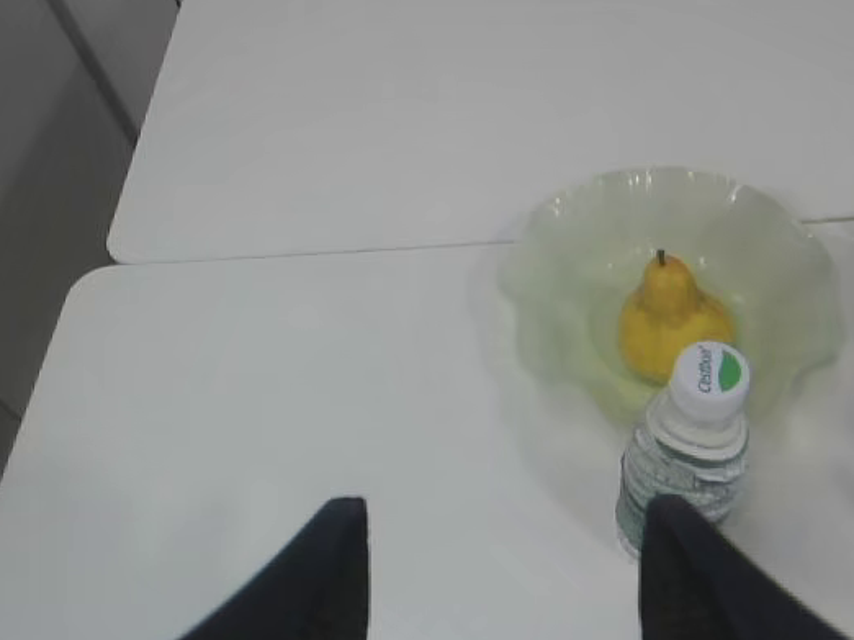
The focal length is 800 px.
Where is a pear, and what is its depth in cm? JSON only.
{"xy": [671, 320], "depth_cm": 49.6}
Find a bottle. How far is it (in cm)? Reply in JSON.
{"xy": [687, 450], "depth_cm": 36.7}
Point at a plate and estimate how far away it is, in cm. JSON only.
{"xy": [782, 270], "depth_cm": 54.9}
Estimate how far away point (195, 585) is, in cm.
48.6
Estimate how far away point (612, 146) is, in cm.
68.4
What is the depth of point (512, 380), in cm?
55.5
